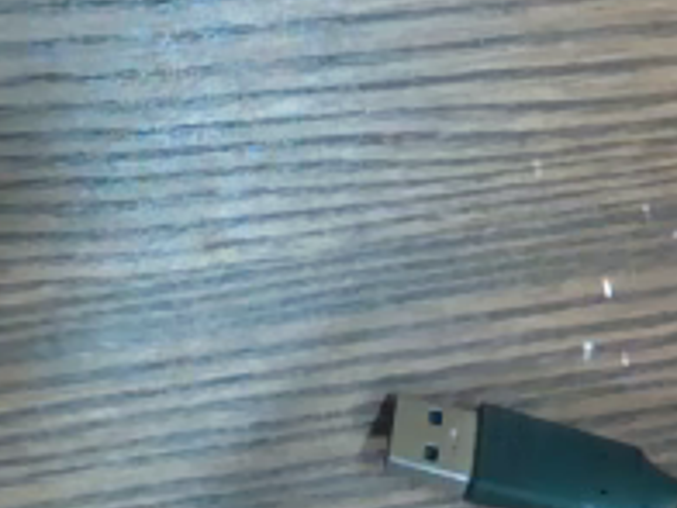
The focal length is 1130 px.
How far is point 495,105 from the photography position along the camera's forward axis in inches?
7.49

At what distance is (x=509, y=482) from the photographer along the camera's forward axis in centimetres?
17.9

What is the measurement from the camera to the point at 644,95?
19.8 cm

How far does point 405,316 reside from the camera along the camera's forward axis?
187 mm

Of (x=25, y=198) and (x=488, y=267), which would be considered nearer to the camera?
(x=25, y=198)

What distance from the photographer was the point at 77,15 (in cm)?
16.9

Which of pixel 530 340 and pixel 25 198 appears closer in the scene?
pixel 25 198

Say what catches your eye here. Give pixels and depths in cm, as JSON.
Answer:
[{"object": "USB plug", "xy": [488, 447], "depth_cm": 18.1}]

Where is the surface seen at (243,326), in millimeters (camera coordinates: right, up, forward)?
(-15, -11, 179)

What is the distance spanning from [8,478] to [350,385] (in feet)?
0.182

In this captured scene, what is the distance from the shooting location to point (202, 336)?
178mm

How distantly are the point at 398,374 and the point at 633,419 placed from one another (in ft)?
0.135

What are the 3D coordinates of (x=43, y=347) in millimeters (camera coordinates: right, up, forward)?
(-45, -14, 170)

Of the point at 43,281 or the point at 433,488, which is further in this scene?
the point at 433,488

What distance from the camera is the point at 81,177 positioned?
0.560 ft

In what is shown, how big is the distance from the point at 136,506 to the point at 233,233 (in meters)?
0.045

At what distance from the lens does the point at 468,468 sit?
7.05 inches
